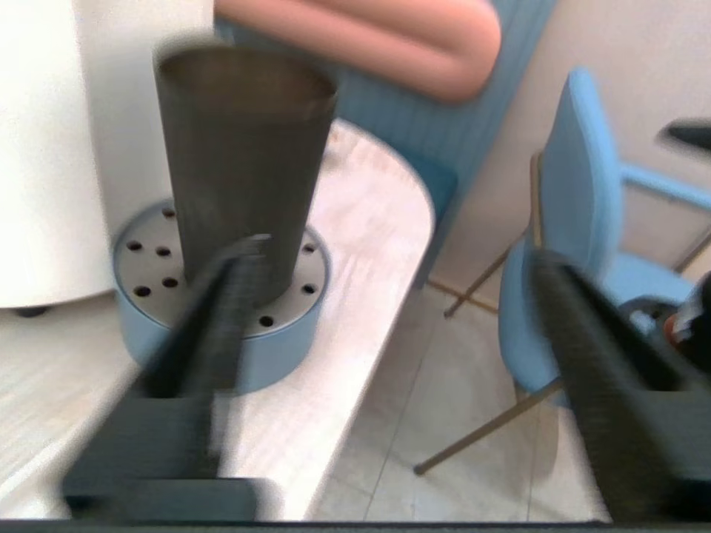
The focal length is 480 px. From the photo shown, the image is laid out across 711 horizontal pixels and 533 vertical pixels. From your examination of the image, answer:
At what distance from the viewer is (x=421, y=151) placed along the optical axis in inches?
46.78

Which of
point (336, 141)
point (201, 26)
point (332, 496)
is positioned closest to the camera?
point (201, 26)

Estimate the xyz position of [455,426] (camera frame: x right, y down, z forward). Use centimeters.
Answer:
(24.7, 39.1, 118.2)

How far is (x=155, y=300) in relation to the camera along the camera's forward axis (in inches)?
9.98

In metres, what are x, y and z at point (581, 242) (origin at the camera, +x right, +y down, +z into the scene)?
(0.309, -0.033, 0.662)

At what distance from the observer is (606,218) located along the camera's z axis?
2.089 feet

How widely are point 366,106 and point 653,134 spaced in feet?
2.08

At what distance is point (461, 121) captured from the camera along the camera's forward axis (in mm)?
1107

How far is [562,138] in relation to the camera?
2.598 ft

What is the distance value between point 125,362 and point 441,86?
3.043ft

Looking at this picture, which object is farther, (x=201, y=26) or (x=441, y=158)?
(x=441, y=158)

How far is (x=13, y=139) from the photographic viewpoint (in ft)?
0.68

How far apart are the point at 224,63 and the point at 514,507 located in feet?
3.69

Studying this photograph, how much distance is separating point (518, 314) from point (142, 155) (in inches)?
30.55

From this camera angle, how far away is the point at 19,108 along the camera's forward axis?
201 millimetres

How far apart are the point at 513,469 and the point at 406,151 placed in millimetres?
805

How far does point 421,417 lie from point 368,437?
150 mm

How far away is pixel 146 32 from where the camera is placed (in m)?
0.23

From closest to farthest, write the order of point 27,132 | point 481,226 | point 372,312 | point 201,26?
point 27,132 → point 201,26 → point 372,312 → point 481,226

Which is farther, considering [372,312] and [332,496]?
[332,496]

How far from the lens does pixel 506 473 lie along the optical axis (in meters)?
1.12

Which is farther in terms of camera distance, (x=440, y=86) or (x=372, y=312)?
(x=440, y=86)

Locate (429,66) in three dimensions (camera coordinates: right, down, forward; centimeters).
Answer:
(15.6, -41.8, 101.7)
